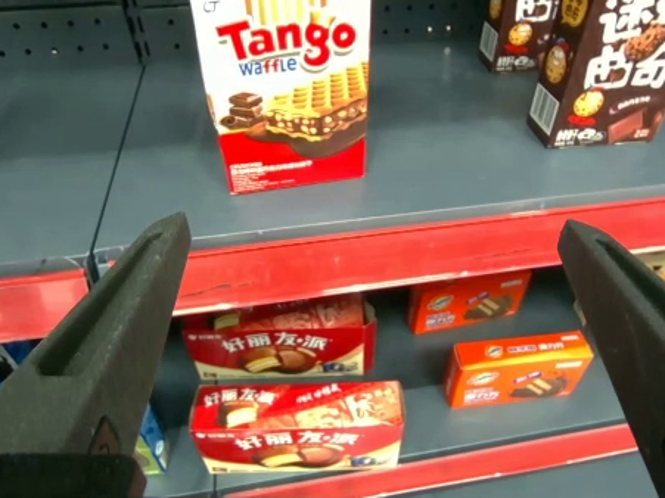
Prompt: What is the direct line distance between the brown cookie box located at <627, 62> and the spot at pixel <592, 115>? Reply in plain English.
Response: Straight-line distance, the brown cookie box located at <627, 62> to the spot at pixel <592, 115>: 4.0cm.

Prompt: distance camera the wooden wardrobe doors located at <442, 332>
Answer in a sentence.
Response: I don't see any wooden wardrobe doors in this image.

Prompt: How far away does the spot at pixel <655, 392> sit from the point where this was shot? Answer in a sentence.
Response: Measured from the camera, the spot at pixel <655, 392> is 8.3cm away.

